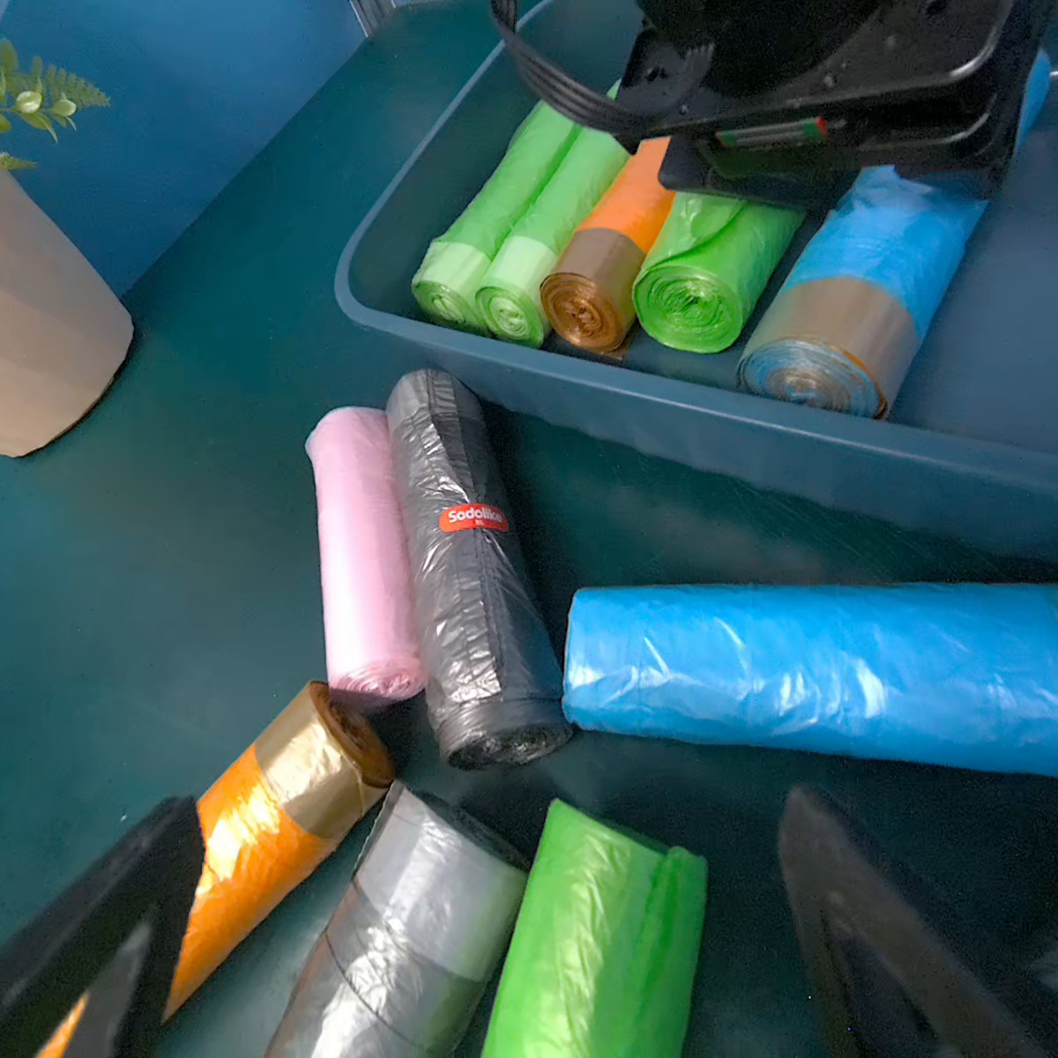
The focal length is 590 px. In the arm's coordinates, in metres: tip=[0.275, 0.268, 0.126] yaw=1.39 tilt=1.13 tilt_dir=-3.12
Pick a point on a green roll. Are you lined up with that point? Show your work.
Green roll: at (600, 926)
Spot straight below the gripper: (598, 894)
Gap right in the image ≈ 0.000 m
Gap up in the image ≈ -0.006 m
Image right, in the arm's axes = (cos(yaw), sin(yaw)) = (cos(1.39), sin(1.39)) = (0.180, 0.984)
Image up, in the arm's axes = (-sin(yaw), cos(yaw)) = (-0.984, 0.180)
Move = gap right · image right + gap up · image up = 0.000 · (0.180, 0.984) + (-0.006) · (-0.984, 0.180) = (0.006, -0.001) m
Target = tip + move = (0.275, 0.268) + (0.006, -0.001) = (0.281, 0.267) m
Length of the move = √(0.006² + (-0.001)²) = 0.006 m
Lined up (within 0.02 m)? 0.006 < 0.02, so yes
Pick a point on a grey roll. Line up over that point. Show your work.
Grey roll: at (418, 926)
Spot straight below the gripper: (598, 894)
Gap right in the image ≈ -0.051 m
Gap up in the image ≈ -0.005 m
Image right, in the arm's axes = (cos(yaw), sin(yaw)) = (cos(1.39), sin(1.39)) = (0.180, 0.984)
Image up, in the arm's axes = (-sin(yaw), cos(yaw)) = (-0.984, 0.180)
Move = gap right · image right + gap up · image up = -0.051 · (0.180, 0.984) + (-0.005) · (-0.984, 0.180) = (-0.004, -0.051) m
Target = tip + move = (0.275, 0.268) + (-0.004, -0.051) = (0.271, 0.217) m
Length of the move = √((-0.004)² + (-0.051)²) = 0.051 m
Lined up to begin with (within 0.02 m)? 0.051 ≥ 0.02, so no
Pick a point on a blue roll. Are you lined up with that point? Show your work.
Blue roll: at (857, 274)
Spot straight below the gripper: (598, 894)
Gap right in the image ≈ 0.111 m
Gap up in the image ≈ 0.161 m
Image right, in the arm's axes = (cos(yaw), sin(yaw)) = (cos(1.39), sin(1.39)) = (0.180, 0.984)
Image up, in the arm's axes = (-sin(yaw), cos(yaw)) = (-0.984, 0.180)
Move = gap right · image right + gap up · image up = 0.111 · (0.180, 0.984) + 0.161 · (-0.984, 0.180) = (-0.138, 0.138) m
Target = tip + move = (0.275, 0.268) + (-0.138, 0.138) = (0.137, 0.406) m
Length of the move = √((-0.138)² + 0.138²) = 0.195 m
Lined up (within 0.02 m)? 0.195 ≥ 0.02, so no
